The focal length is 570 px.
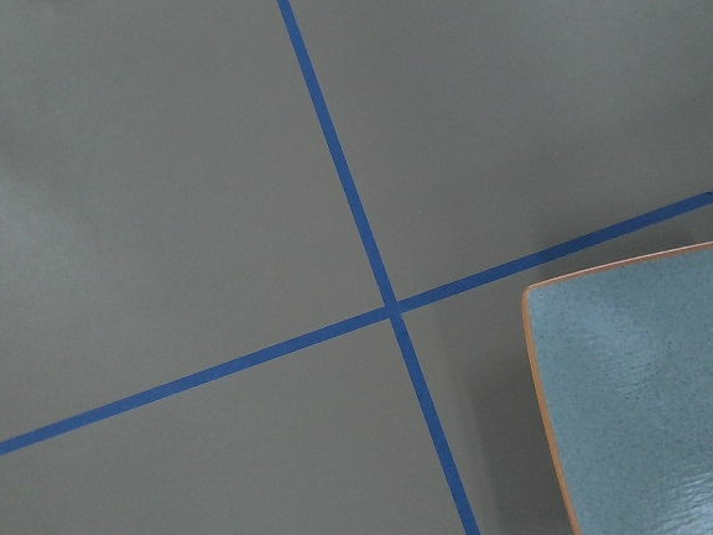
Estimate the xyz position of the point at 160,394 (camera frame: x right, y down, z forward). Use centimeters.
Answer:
(-15.6, 10.1, 46.1)

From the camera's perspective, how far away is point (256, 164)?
0.487m

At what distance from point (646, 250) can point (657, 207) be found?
3.7 centimetres

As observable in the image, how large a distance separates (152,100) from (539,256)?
0.354 metres

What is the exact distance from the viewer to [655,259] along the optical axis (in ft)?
1.258

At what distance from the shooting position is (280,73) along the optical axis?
500 millimetres

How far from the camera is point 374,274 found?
46.3 cm

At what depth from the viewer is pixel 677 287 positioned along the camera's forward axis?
15.19 inches

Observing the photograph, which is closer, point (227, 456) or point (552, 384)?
point (552, 384)

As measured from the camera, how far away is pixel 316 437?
1.459ft

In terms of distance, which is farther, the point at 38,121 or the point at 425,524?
the point at 38,121

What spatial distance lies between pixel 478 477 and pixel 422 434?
2.03 inches

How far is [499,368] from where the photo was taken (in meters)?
0.440

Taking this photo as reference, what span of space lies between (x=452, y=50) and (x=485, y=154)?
0.097m

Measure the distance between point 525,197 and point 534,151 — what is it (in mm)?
40

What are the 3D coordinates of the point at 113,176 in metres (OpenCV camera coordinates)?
(-0.208, -0.078, 0.496)

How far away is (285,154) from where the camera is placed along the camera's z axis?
48.7cm

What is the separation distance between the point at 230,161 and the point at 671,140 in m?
0.363

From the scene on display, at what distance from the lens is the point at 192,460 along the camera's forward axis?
0.450m

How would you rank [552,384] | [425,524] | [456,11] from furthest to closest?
[456,11]
[425,524]
[552,384]

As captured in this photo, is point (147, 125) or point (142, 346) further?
point (147, 125)

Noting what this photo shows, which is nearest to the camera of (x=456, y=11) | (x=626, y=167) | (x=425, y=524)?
(x=425, y=524)

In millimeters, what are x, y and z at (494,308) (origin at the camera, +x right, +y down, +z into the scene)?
(108, 33, 449)
